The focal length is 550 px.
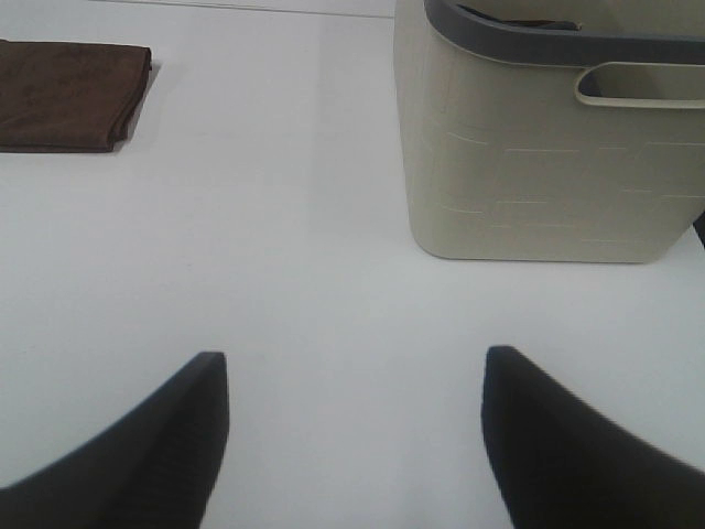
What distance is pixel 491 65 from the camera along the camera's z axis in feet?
0.98

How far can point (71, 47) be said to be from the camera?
587 millimetres

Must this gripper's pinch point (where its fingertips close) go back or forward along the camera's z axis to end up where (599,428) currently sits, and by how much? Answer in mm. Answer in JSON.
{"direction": "back", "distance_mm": 35}

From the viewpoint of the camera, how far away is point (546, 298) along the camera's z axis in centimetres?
43.6

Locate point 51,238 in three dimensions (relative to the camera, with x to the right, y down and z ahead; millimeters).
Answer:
(-244, -6, 450)

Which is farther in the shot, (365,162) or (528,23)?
(528,23)

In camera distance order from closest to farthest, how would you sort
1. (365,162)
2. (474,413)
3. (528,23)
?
(474,413)
(365,162)
(528,23)

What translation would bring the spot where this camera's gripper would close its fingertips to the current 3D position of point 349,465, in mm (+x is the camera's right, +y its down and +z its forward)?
(-2, 107, 227)

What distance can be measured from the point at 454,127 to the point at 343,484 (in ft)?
0.76

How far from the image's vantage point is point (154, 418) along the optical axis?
0.286 feet

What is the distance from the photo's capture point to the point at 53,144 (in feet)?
1.66

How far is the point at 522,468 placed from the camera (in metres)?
0.10

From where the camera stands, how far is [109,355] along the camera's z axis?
38.7 cm

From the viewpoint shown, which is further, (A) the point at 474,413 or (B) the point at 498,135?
(A) the point at 474,413

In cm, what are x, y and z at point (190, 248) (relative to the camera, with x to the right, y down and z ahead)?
(-13.3, 0.2, 45.1)

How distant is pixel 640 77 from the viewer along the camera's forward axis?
335mm

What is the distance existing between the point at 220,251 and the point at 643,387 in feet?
1.09

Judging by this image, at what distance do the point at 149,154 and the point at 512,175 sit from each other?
1.102 feet

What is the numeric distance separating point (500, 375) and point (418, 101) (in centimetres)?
31.7

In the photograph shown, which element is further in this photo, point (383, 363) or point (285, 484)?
point (383, 363)

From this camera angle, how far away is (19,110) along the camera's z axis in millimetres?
526

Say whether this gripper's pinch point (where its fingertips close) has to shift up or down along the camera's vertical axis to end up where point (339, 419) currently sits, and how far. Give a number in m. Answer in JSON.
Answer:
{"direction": "down", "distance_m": 0.084}

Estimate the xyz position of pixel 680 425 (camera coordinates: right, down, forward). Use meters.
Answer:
(0.220, 0.121, 0.374)

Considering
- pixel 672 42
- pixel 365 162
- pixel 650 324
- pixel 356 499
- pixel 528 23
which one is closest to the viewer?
pixel 672 42

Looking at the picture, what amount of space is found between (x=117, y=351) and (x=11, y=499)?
0.35 metres

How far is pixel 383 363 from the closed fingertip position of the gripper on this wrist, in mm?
279

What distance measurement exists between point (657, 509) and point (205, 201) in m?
0.46
